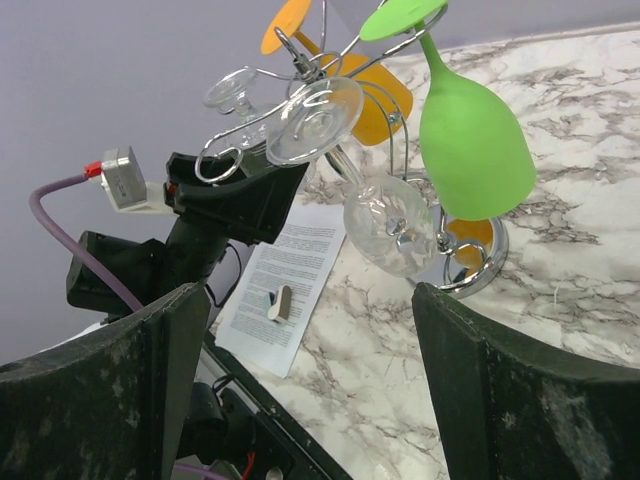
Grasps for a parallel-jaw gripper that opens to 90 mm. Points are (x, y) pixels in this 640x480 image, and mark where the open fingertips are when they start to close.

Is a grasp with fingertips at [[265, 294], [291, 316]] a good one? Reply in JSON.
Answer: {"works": true}

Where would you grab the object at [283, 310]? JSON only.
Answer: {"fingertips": [[274, 286], [279, 330]]}

